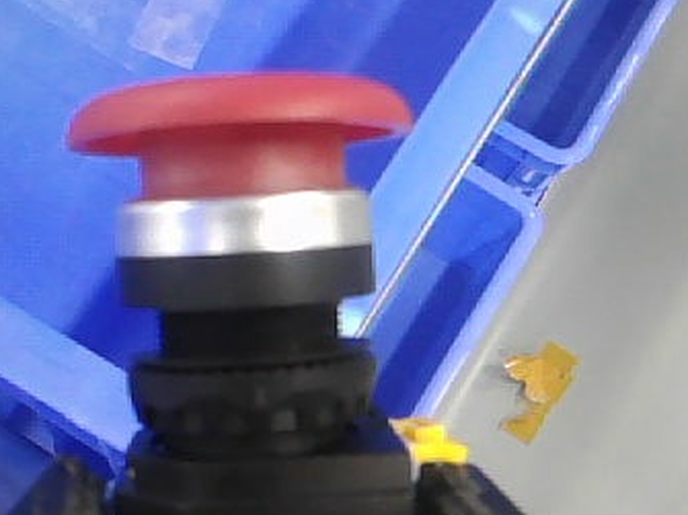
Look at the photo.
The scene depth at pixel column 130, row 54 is 43.4 centimeters.
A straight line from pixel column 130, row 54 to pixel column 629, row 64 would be 61.6 centimeters long.
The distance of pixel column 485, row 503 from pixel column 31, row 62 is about 36.3 centimeters.
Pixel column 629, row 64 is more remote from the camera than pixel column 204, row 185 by 82.9 centimeters.
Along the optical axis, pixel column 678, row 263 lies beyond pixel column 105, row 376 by 108.2 centimeters.
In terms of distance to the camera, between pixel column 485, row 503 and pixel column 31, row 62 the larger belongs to pixel column 31, row 62.
